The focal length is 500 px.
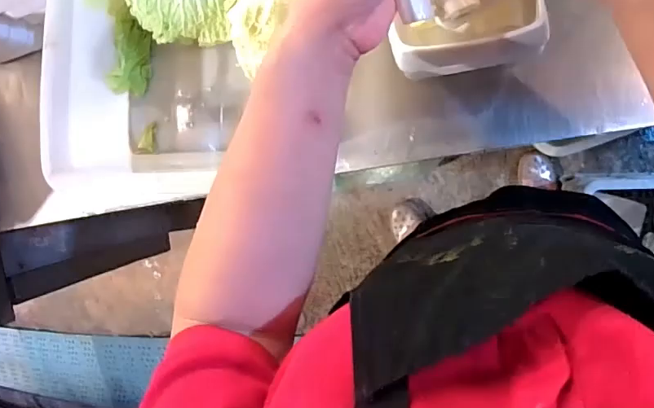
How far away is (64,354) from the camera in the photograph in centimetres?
171.2

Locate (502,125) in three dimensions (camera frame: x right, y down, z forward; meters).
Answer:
(0.168, -0.075, 0.457)

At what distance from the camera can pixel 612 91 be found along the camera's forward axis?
16.71 inches

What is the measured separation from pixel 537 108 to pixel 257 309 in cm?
32.2

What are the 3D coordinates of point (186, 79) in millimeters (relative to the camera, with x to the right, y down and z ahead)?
(-162, -138, 542)

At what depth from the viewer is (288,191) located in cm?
29.8

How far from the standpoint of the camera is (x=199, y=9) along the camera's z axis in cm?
44.5

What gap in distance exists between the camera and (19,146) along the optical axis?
25.23 inches

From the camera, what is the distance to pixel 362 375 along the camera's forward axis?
0.716 ft

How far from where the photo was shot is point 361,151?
1.641ft

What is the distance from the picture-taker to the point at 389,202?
1296 mm

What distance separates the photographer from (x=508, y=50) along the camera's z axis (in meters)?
0.357

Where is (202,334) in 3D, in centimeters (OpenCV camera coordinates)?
(-7.5, 7.7, 28.6)
